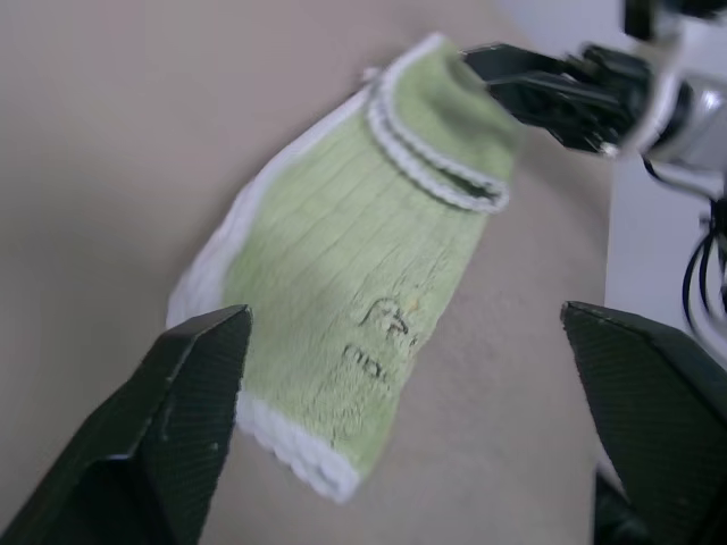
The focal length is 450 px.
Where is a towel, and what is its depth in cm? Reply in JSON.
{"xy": [347, 243], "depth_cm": 22.9}
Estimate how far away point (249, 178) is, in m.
0.214
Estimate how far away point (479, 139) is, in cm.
33.9
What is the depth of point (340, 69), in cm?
30.6
